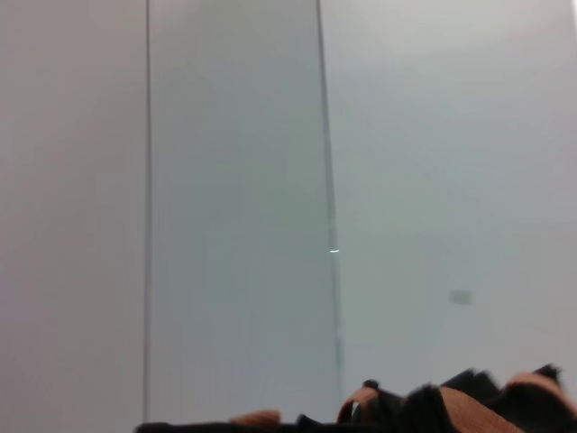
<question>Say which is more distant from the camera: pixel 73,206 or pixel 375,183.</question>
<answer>pixel 375,183</answer>
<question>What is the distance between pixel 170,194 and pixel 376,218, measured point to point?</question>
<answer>about 339 millimeters</answer>
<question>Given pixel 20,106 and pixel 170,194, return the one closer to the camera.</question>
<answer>pixel 20,106</answer>
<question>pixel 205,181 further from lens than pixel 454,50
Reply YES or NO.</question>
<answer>NO</answer>
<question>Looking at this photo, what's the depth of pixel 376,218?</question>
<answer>about 839 millimeters</answer>
